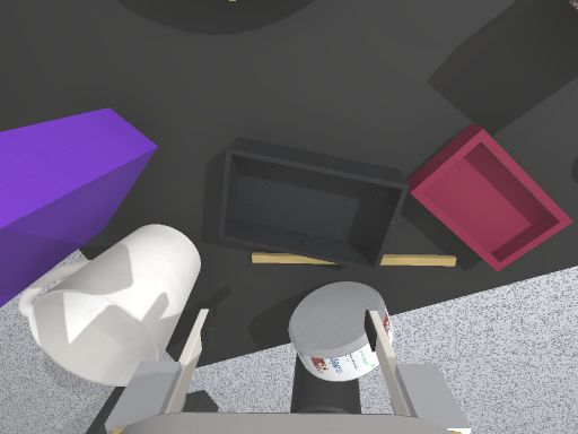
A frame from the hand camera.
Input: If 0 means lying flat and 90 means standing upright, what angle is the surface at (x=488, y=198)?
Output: roughly 0°
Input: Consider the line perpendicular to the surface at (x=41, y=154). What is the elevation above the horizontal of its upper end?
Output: roughly 0°
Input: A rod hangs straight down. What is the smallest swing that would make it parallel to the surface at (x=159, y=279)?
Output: roughly 5°
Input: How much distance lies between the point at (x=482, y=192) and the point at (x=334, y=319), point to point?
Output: roughly 153 millimetres
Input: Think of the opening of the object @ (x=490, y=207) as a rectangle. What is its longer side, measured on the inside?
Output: roughly 91 millimetres
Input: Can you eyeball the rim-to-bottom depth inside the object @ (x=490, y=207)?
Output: roughly 14 millimetres
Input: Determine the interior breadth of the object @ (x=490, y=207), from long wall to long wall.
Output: roughly 50 millimetres
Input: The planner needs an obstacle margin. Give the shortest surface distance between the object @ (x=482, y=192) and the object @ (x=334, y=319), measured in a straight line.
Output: roughly 78 millimetres
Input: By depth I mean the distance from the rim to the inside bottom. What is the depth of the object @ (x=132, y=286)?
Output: roughly 101 millimetres
